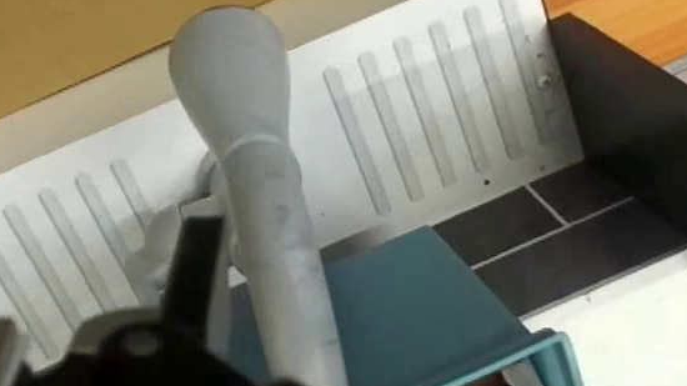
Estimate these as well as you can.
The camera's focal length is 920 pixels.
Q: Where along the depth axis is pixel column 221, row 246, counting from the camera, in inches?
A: 5.5
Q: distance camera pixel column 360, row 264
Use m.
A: 0.416
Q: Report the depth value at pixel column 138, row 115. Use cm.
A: 43.8
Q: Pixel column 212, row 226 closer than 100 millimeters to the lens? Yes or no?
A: No
